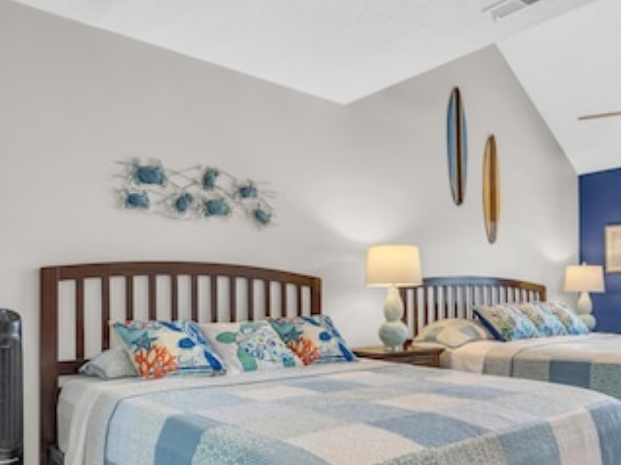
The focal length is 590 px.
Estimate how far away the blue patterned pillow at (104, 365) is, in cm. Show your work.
Endpoints: (78, 370), (134, 365)
Physical span ≈ 24.5 cm
Span in the image = √((134 − 78)² + (370 − 365)²) = 56 px
Distance = focal length × physical span / span in the image = 590 × 24.5 / 56 = 258.1 cm
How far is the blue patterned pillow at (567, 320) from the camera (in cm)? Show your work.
Endpoints: (546, 301), (590, 331)
Physical span ≈ 44.1 cm
Span in the image = √((590 − 546)² + (331 − 301)²) = 53 px
Distance = focal length × physical span / span in the image = 590 × 44.1 / 53 = 490.9 cm
